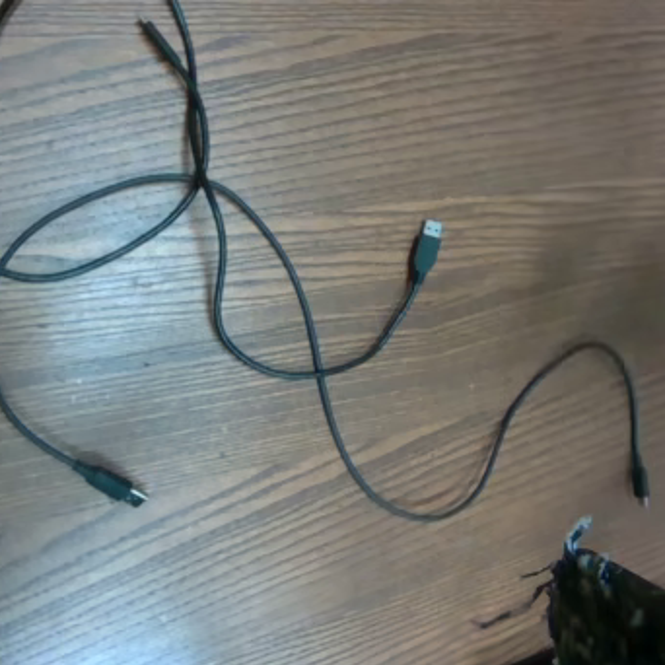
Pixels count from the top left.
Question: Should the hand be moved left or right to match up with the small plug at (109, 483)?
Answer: Left.

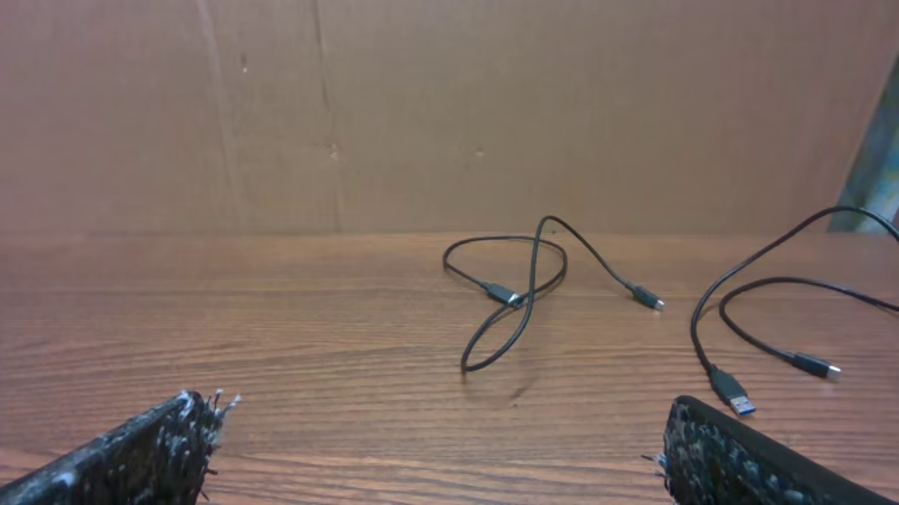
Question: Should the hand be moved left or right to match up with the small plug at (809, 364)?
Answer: Right.

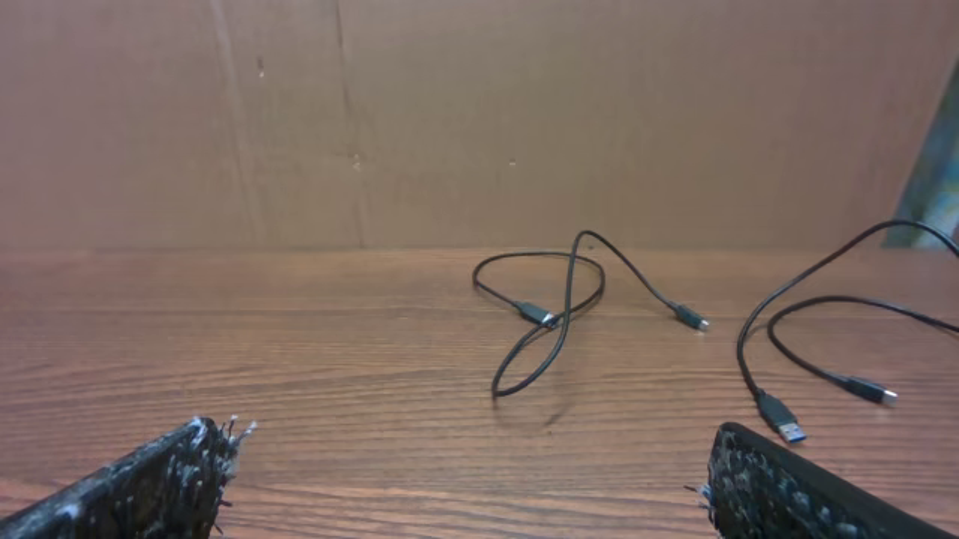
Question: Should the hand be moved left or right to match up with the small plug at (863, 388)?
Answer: Right.

